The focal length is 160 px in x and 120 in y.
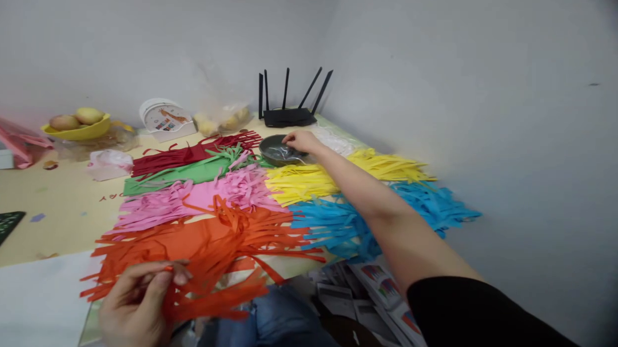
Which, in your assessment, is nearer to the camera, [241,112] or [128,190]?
[128,190]

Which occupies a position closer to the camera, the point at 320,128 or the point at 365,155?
the point at 365,155

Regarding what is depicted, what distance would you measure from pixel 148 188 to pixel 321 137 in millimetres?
617

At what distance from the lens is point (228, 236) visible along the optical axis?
28.7cm

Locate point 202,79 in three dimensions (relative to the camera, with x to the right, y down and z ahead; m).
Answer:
(-0.340, -0.428, 0.447)

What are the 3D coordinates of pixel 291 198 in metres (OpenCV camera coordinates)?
(-0.043, 0.085, 0.424)

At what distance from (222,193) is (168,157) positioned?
270 millimetres

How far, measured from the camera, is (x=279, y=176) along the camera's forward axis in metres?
0.46

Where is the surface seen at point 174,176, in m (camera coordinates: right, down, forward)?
(-0.397, 0.011, 0.380)

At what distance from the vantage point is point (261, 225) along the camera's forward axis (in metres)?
0.35

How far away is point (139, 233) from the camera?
239 millimetres

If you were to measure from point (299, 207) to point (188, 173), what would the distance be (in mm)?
355

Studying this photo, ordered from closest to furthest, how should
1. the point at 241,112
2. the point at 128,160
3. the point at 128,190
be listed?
the point at 128,190, the point at 128,160, the point at 241,112

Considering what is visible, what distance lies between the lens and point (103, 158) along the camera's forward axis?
0.29m

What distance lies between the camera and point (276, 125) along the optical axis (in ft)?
2.13

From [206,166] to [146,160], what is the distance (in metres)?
0.21

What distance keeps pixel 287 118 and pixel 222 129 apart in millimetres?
274

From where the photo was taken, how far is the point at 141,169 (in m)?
0.35

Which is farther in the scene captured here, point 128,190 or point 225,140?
point 225,140

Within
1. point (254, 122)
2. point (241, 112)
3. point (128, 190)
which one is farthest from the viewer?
point (254, 122)

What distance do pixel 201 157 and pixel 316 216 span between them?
0.43 metres

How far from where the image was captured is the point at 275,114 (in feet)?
2.25

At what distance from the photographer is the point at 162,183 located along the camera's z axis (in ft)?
1.12
